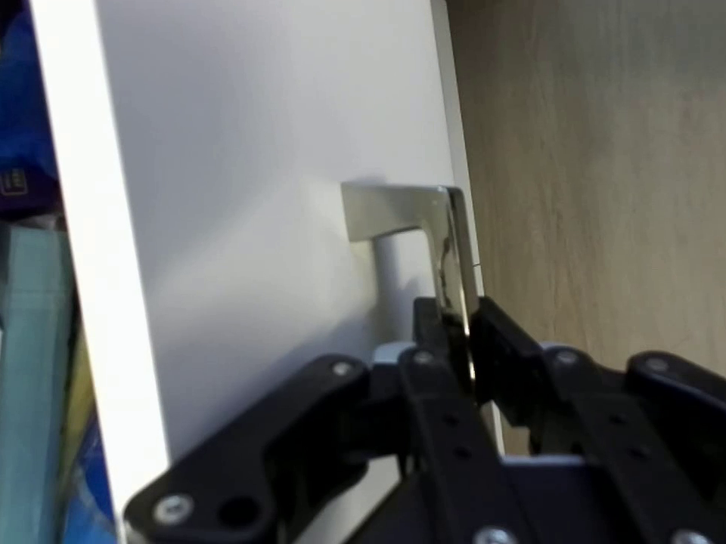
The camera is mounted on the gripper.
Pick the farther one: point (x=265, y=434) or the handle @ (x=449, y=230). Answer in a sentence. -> Of the pair point (x=265, y=434) and the handle @ (x=449, y=230), the one farther out is the handle @ (x=449, y=230).
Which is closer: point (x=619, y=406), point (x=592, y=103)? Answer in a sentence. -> Of point (x=619, y=406) and point (x=592, y=103), nearest the camera position is point (x=619, y=406).
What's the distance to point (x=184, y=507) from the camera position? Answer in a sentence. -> Point (x=184, y=507) sits 8.3 centimetres from the camera.
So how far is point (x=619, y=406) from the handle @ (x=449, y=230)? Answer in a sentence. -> The real-world distance between point (x=619, y=406) and the handle @ (x=449, y=230) is approximately 7.4 centimetres.
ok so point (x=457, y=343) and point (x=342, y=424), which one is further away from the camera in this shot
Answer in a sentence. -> Between point (x=457, y=343) and point (x=342, y=424), the greater distance from the camera belongs to point (x=457, y=343).
